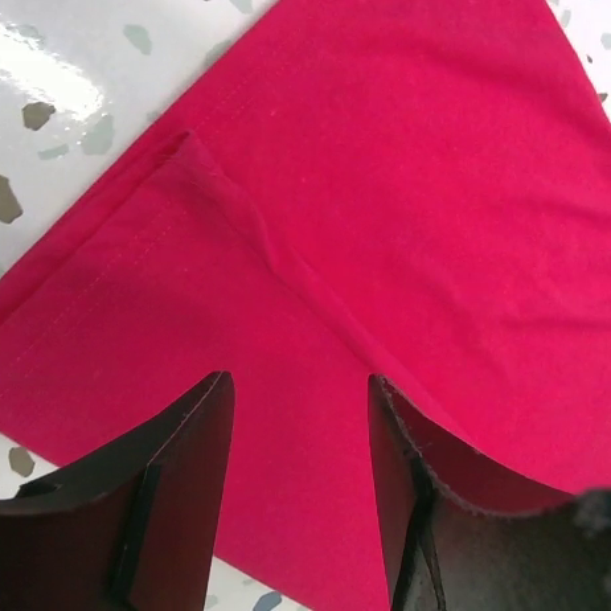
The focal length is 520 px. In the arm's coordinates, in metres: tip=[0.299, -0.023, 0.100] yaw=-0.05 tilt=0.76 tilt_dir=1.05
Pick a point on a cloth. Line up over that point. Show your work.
Cloth: pixel (299, 237)
Going straight down, the gripper lands at: (227, 320)
Gap right in the image ≈ 0.034 m
Gap up in the image ≈ 0.036 m
Image right, in the arm's axes = (cos(yaw), sin(yaw)) = (cos(-0.05), sin(-0.05)) = (0.999, -0.050)
Image up, in the arm's axes = (-sin(yaw), cos(yaw)) = (0.050, 0.999)
Move = gap right × image right + gap up × image up = 0.034 × (0.999, -0.050) + 0.036 × (0.050, 0.999) = (0.036, 0.034) m
New position = tip + move = (0.299, -0.023) + (0.036, 0.034) = (0.335, 0.011) m
Length of the move = √(0.036² + 0.034²) = 0.050 m
Lined up before the move (within 0.02 m)? 0.050 ≥ 0.02, so no
